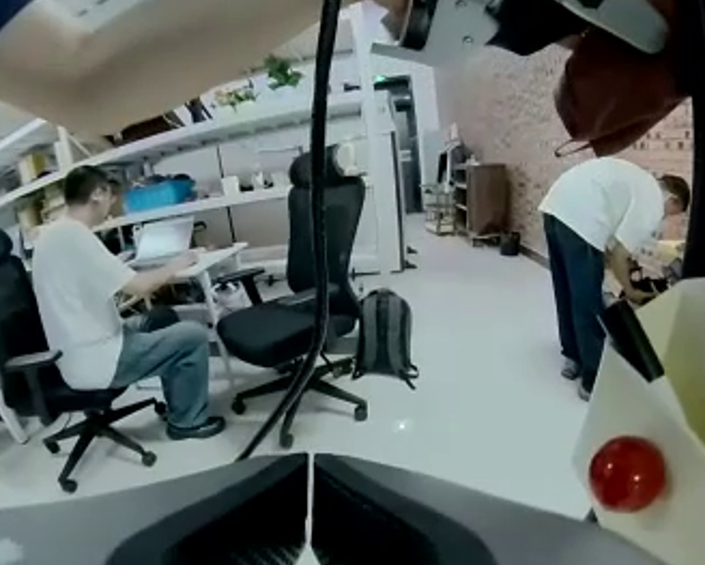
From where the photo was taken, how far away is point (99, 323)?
0.969 metres

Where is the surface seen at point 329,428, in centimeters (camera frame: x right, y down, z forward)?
(-8.9, 63.9, 134.2)

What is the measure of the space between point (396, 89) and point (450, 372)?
535.1 centimetres

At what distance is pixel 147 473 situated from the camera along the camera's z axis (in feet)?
3.540

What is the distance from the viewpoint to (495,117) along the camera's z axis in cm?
384.5

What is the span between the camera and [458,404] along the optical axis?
4.656 feet

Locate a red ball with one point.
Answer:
[624, 471]

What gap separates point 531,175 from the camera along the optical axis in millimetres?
3268

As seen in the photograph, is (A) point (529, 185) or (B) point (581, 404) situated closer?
(B) point (581, 404)

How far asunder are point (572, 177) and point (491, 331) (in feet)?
3.624

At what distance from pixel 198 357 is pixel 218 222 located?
233.5cm

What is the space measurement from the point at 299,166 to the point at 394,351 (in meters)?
1.033

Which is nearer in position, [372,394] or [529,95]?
[372,394]

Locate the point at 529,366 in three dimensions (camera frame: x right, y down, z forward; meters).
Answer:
(0.959, 0.435, 1.639)

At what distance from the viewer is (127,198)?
1751 mm

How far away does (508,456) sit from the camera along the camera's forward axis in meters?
1.100

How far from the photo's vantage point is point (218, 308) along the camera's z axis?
1.507 meters

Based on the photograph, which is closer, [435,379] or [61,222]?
[61,222]
